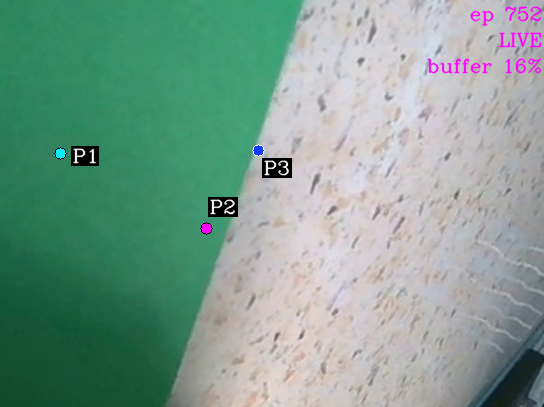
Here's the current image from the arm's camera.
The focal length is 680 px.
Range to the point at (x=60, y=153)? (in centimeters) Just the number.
4.9
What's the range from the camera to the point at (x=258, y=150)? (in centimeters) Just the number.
7.3
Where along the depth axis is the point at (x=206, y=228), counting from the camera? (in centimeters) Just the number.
6.9
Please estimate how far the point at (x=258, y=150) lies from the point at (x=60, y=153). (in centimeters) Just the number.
2.8
